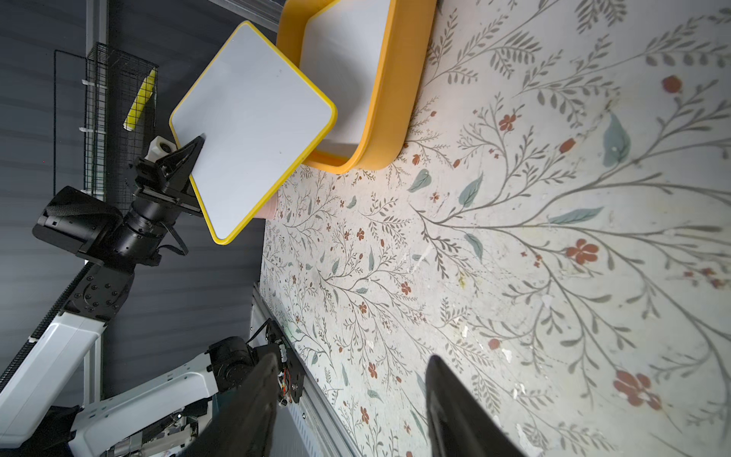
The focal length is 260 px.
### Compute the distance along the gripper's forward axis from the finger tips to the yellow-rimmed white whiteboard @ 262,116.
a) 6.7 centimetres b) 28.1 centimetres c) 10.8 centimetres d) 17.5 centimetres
b)

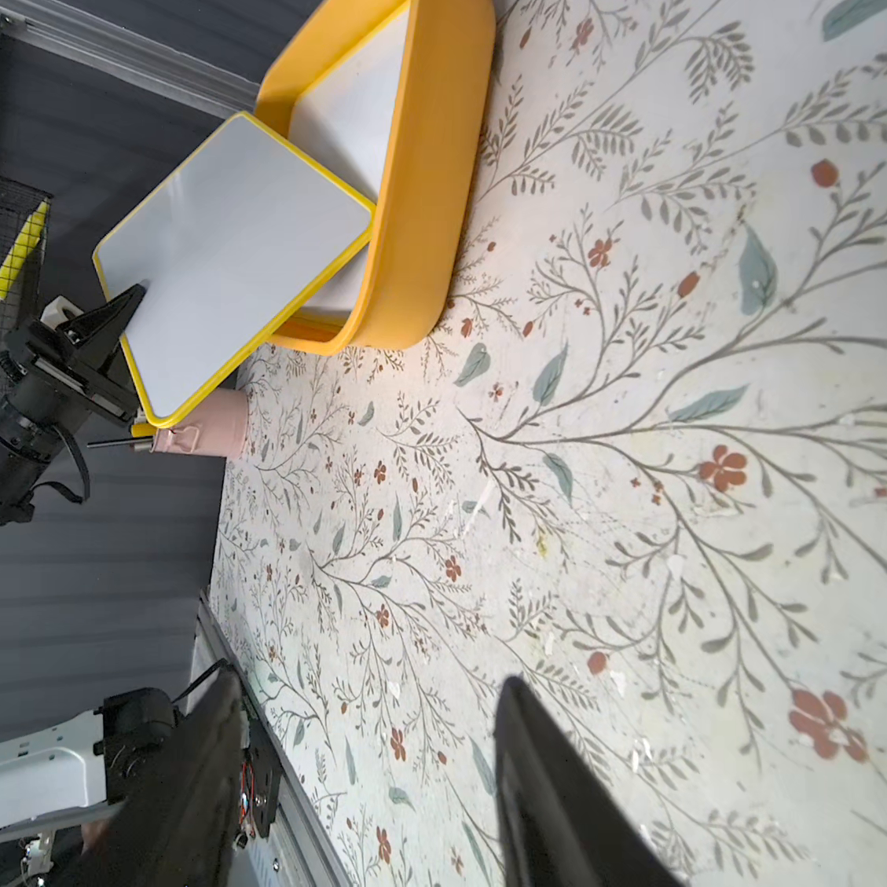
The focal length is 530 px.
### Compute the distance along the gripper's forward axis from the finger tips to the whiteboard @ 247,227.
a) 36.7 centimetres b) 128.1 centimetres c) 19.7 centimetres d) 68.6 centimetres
a)

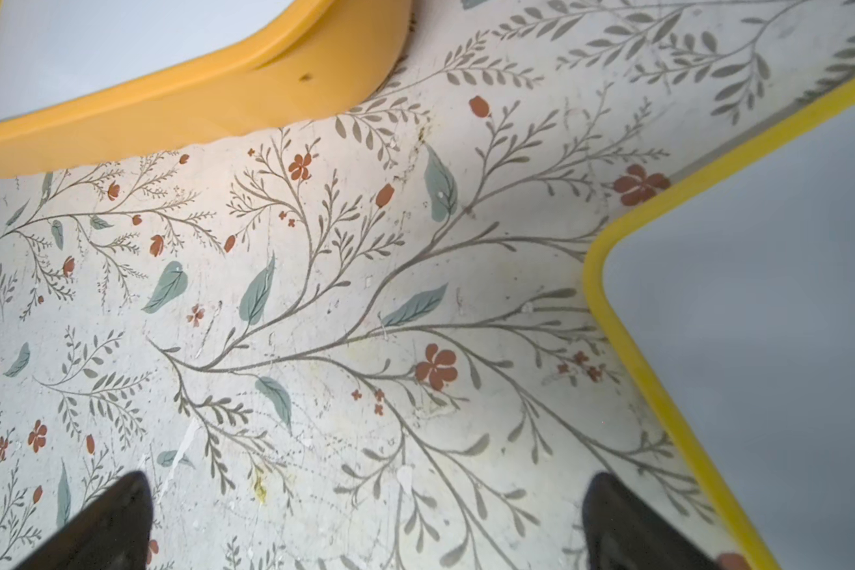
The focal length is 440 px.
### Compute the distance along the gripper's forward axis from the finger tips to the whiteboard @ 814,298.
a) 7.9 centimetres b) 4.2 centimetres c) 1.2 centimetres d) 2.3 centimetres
b)

